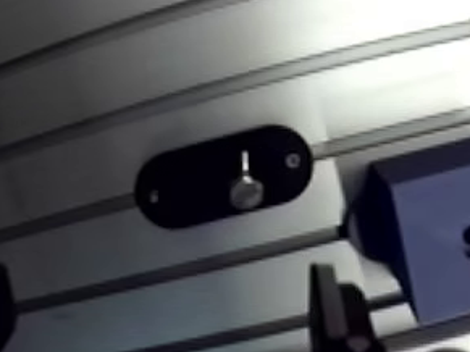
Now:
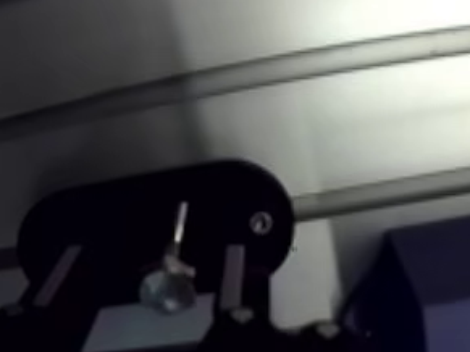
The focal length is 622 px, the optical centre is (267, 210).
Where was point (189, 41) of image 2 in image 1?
[239, 54]
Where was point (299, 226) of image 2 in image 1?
[316, 163]
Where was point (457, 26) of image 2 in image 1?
[403, 34]
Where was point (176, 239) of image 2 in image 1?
[244, 169]
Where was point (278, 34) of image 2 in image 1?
[294, 47]
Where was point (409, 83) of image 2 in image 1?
[376, 70]
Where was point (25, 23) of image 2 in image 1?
[133, 47]
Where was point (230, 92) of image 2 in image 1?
[268, 84]
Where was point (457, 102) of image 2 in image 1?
[407, 80]
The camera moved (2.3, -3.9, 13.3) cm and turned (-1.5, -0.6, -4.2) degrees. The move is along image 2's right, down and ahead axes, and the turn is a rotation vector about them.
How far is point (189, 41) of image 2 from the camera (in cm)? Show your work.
Same point in image 1: (239, 54)
Lens distortion: too large to triangulate
Estimated depth ≈ 20.6 cm
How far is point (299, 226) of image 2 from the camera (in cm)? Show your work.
Same point in image 1: (316, 163)
Lens distortion: small
Without the rotation = (316, 163) rotated by (1.5, 0.6, 4.2) degrees = (327, 151)
Disparity in y = 151 - 226 = -75 px
Pixels from centre = 151 - 210 = -59 px
Depth = (focal length · move down - pixels from centre · move ahead) / disparity = (622 · (-3.9) - (-59) · 13.3) / (-75) = (-2425.8 - (-784.7)) / (-75) = -1641.1 / (-75) = 21.9 cm
